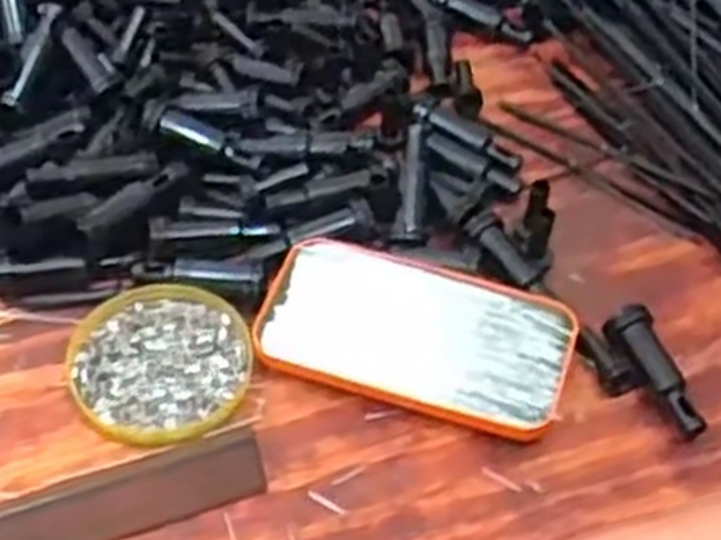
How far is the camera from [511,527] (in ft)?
1.62

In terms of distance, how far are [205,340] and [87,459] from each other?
79 millimetres

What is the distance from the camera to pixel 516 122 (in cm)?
65.9

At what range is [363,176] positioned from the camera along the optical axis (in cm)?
58.2

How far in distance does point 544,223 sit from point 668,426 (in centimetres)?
11.5

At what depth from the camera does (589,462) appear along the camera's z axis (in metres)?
0.51

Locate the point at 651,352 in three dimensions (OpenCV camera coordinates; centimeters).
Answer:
(13.8, 3.9, 53.7)

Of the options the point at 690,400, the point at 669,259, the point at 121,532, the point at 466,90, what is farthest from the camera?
the point at 466,90

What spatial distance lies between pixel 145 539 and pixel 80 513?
0.096 feet

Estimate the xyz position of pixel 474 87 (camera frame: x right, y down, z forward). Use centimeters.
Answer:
(6.7, -10.7, 66.3)

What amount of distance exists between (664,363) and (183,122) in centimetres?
27.6

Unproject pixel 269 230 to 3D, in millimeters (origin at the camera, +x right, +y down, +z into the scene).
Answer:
(-47, -21, 585)

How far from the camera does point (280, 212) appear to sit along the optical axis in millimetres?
589

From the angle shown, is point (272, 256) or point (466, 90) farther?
point (466, 90)

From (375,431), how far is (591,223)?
0.580 feet

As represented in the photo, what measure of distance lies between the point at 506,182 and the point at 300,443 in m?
0.19

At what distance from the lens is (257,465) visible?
0.50 m

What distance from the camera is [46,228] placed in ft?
1.79

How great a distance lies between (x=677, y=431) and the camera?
20.61 inches

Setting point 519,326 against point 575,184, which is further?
point 575,184

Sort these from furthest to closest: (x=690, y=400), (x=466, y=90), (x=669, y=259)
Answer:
1. (x=466, y=90)
2. (x=669, y=259)
3. (x=690, y=400)

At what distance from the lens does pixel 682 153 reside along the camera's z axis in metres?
0.63

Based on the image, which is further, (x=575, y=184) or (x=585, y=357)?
(x=575, y=184)
